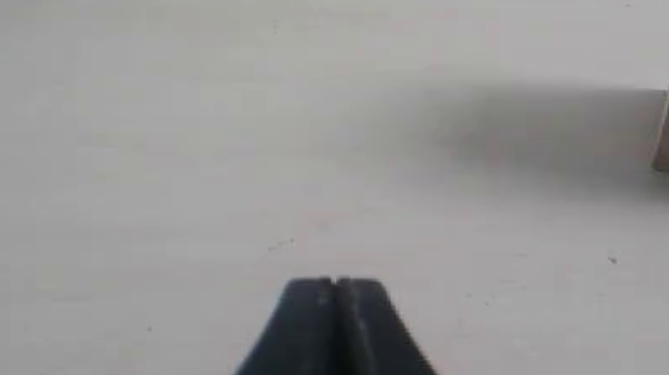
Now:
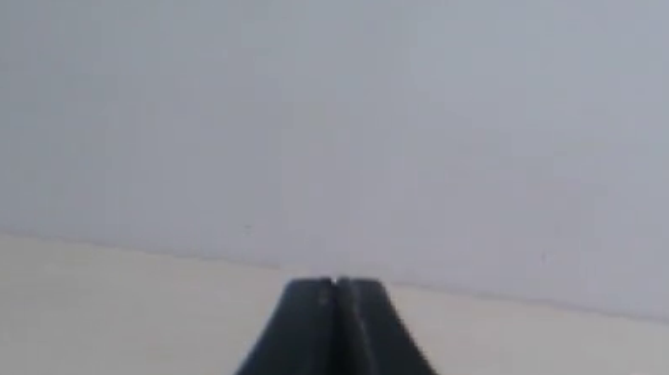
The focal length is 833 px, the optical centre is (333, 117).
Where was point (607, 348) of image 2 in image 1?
out of view
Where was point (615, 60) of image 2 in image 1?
out of view
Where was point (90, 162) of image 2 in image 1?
out of view
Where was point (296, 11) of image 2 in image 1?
out of view
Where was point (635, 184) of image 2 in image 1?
out of view
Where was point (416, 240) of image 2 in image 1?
out of view
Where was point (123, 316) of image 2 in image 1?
out of view
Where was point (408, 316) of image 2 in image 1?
out of view
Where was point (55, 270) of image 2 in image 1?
out of view
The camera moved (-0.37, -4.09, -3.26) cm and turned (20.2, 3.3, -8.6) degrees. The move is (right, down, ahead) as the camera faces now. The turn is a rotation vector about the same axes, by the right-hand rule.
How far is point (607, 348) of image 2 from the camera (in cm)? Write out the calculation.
In image 1: out of view, so can't triangulate
Depth by eye: about 66.4 cm
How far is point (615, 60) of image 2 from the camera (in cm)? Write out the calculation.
In image 1: out of view, so can't triangulate
Depth by eye: about 67.5 cm
